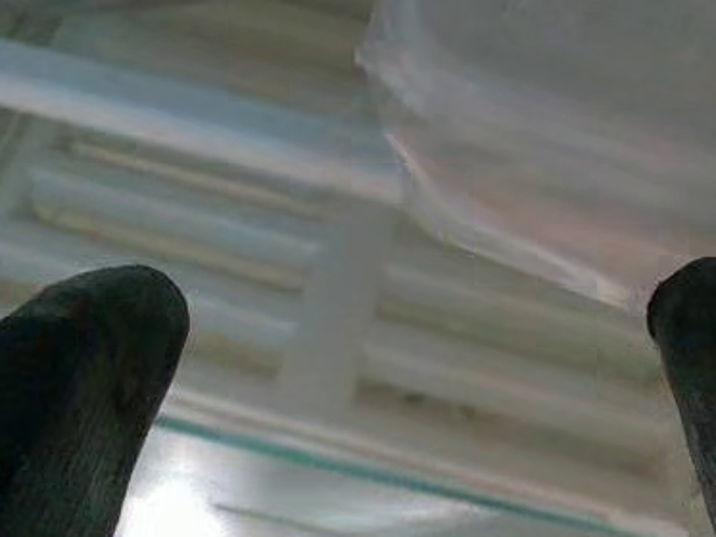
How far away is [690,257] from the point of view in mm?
112

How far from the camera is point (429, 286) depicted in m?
0.293

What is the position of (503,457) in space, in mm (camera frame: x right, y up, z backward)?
(50, -66, -270)

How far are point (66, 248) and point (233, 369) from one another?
3.10 inches

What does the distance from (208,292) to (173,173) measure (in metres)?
0.053

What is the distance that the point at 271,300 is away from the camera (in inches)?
11.14

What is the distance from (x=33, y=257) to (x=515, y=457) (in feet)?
0.618

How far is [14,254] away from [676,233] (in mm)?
242

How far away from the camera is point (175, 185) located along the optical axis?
11.77 inches

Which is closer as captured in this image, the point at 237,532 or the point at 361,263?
the point at 361,263

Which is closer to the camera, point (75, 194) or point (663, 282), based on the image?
point (663, 282)

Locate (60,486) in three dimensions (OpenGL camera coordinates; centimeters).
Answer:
(-2.7, -1.9, -6.8)

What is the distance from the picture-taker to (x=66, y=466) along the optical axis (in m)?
0.069

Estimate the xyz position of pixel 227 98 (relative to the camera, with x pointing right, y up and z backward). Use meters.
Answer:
(-0.024, 0.031, -0.138)

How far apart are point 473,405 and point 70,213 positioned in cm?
16.7

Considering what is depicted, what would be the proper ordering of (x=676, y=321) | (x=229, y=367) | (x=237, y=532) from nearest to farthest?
(x=676, y=321) < (x=229, y=367) < (x=237, y=532)

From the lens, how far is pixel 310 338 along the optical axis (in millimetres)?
279

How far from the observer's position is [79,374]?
2.87 inches

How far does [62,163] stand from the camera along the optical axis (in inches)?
11.74

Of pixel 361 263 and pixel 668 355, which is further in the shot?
pixel 361 263

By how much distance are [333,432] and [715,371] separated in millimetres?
190

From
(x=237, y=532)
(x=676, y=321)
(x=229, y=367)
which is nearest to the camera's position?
(x=676, y=321)

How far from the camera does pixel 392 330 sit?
0.284 meters
